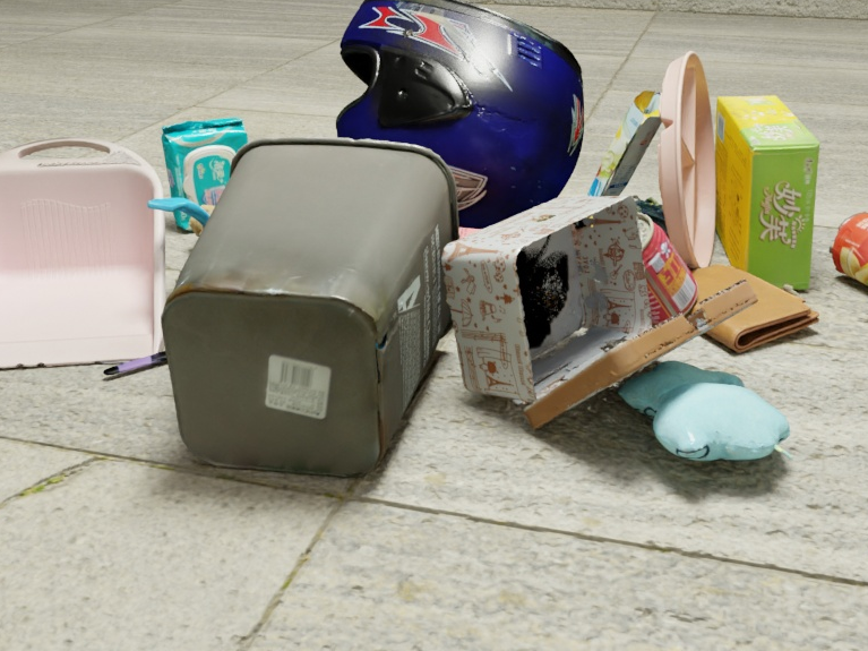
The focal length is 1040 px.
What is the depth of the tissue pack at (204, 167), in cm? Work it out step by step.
Edge pixels: (190, 121), (190, 231)
True span ≈ 12.8 cm
Apparent span = 231 − 121 = 110 px
Distance = focal length × true span ÷ apparent span = 1040 × 12.8 ÷ 110 = 121.0 cm
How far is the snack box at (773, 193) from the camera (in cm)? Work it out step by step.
Edge pixels: (773, 96), (773, 284)
True span ≈ 20.3 cm
Apparent span = 284 − 96 = 188 px
Distance = focal length × true span ÷ apparent span = 1040 × 20.3 ÷ 188 = 112.3 cm
